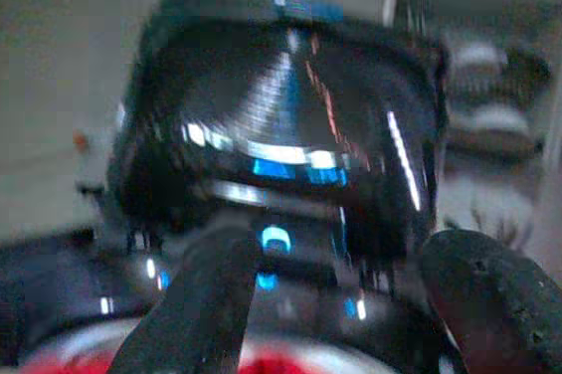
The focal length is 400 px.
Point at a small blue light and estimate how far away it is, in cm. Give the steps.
Position in the image: (264, 167)
Opposite edges: (254, 166), (293, 172)
Size in pixels = sqrt((293 - 254)^2 + (172 - 166)^2) = 39 px
Actual size: about 5.5 cm
Distance = focal length * actual size / size in pixels = 400 * 5.5 / 39 = 56.4 cm
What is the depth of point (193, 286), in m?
0.071
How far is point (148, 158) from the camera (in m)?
0.565
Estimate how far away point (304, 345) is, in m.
0.555
